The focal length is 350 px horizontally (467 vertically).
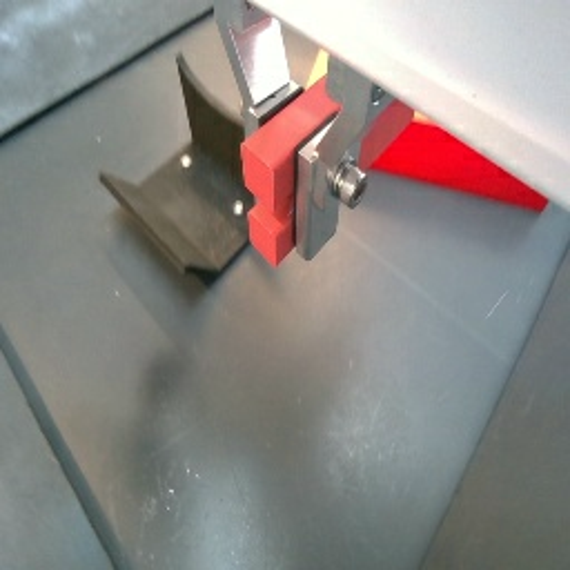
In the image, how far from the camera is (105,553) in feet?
0.645

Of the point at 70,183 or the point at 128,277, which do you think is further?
the point at 70,183

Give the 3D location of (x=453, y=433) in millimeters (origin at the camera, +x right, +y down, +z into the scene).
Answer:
(117, 74, 230)

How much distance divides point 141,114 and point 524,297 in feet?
1.340

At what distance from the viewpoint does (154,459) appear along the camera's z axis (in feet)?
0.751

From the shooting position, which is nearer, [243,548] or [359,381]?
[243,548]

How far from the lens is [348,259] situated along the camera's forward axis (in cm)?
29.8

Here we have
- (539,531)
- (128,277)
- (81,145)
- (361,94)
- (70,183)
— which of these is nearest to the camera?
(361,94)

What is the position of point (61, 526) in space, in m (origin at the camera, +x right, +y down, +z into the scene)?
(-0.123, 0.103, 0.195)

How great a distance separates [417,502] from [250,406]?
11.6 cm

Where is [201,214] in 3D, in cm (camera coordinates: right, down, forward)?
(-7.0, -4.8, 31.7)

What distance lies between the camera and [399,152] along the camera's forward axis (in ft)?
1.066

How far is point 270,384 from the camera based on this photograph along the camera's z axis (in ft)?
0.821

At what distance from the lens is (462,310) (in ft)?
0.892

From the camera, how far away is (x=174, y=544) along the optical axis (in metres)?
0.207

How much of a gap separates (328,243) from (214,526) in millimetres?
187

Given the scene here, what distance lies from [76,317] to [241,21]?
0.797 ft

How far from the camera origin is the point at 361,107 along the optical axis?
0.092 metres

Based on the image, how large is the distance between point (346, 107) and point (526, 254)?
276mm

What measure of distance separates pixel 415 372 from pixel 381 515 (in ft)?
0.259

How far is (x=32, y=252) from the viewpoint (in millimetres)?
313

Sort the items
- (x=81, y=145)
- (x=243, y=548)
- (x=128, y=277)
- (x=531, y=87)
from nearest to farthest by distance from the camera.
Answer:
1. (x=531, y=87)
2. (x=243, y=548)
3. (x=128, y=277)
4. (x=81, y=145)

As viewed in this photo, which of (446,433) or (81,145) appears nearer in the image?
(446,433)
